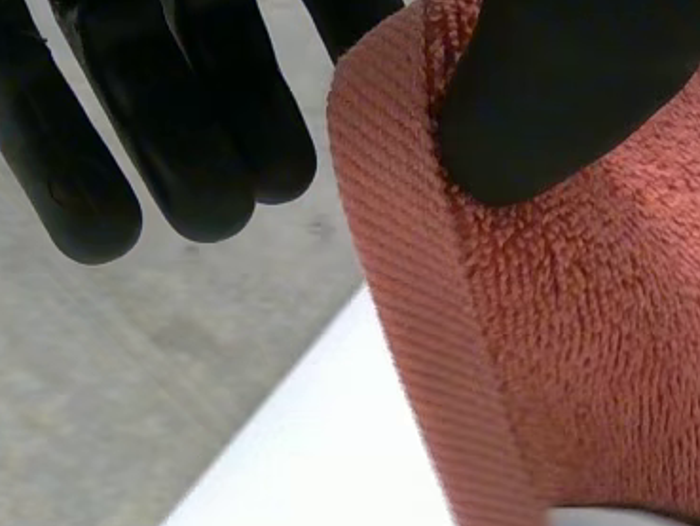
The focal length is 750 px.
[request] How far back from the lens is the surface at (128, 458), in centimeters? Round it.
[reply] 66 cm
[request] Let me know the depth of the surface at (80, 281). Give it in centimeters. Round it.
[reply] 66 cm
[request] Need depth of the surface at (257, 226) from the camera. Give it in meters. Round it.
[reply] 0.74 m
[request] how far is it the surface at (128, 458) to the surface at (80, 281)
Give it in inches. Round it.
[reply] 6 in
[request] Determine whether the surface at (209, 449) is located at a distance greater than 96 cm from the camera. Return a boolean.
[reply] false
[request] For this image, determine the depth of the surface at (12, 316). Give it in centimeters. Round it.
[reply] 63 cm
